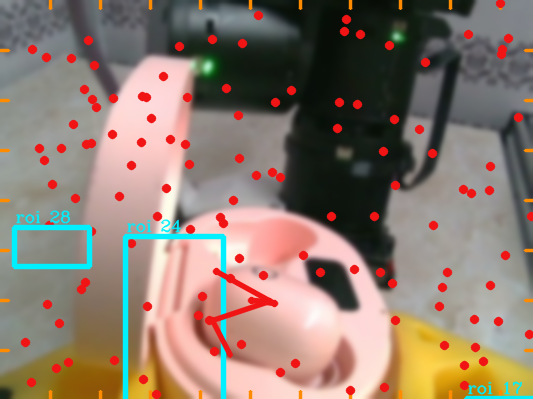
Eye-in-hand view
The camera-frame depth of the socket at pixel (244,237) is 4.3 inches.
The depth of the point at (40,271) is 16.2 inches.
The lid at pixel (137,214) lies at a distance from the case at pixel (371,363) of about 1.7 inches.
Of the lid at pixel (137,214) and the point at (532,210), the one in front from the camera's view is the lid at pixel (137,214).
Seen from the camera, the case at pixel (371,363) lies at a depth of 3.0 inches.
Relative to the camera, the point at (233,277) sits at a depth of 3.1 inches.
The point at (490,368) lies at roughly 2.9 inches from the camera.
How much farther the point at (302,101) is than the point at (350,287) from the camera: 5.1 inches.
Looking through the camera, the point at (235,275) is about 3.1 inches away.
